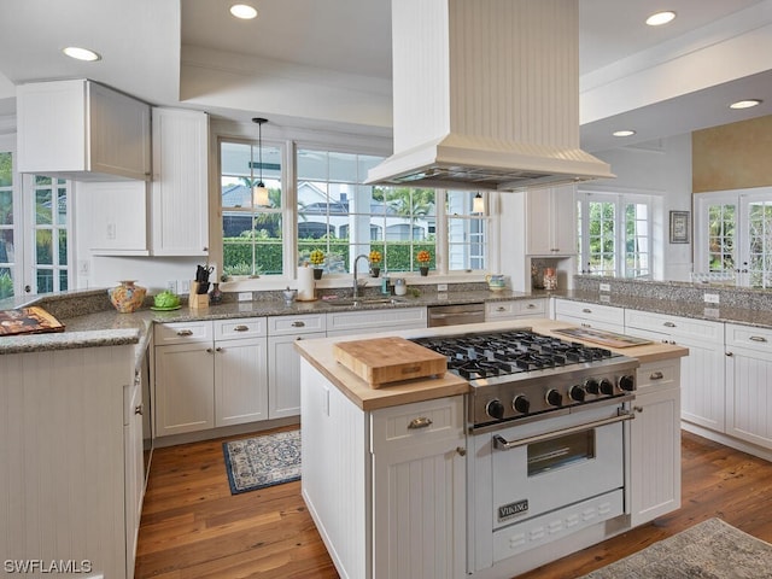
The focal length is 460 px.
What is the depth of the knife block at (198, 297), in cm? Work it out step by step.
Edges: (197, 281), (197, 309)
Physical size ≈ 22.3 cm
Size in pixels = 309 - 281 = 28 px
Distance from the camera = focal length * physical size / size in pixels = 460 * 22.3 / 28 = 366.4 cm
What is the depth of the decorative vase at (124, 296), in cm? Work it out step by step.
Edges: (107, 291), (146, 291)
Physical size ≈ 28.7 cm
Size in pixels = 146 - 107 = 39 px
Distance from the camera = focal length * physical size / size in pixels = 460 * 28.7 / 39 = 338.5 cm
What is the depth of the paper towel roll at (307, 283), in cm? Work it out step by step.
Edges: (306, 266), (306, 301)
Physical size ≈ 31.6 cm
Size in pixels = 301 - 266 = 35 px
Distance from the camera = focal length * physical size / size in pixels = 460 * 31.6 / 35 = 415.3 cm
